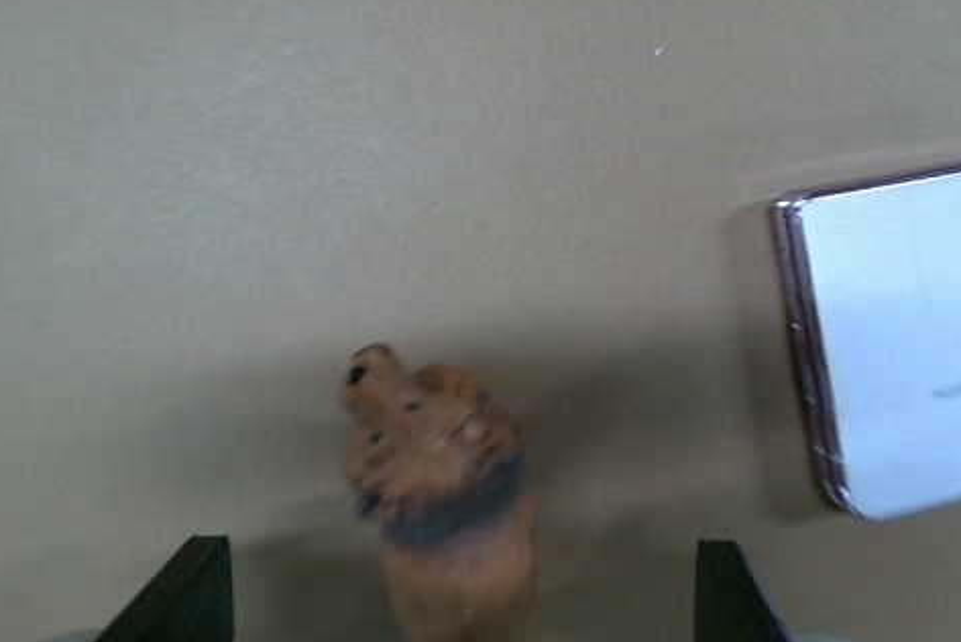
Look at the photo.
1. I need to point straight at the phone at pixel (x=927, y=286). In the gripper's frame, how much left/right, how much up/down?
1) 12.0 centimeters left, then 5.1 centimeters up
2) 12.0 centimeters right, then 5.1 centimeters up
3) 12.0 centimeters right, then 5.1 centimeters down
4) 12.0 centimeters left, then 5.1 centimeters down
2
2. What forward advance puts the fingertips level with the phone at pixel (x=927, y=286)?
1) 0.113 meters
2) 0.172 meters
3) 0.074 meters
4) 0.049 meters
4
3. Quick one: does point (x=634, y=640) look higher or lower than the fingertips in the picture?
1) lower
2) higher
1
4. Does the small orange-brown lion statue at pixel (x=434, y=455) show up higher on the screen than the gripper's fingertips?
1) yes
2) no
1
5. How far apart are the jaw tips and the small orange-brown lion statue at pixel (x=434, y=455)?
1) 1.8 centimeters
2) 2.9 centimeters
2
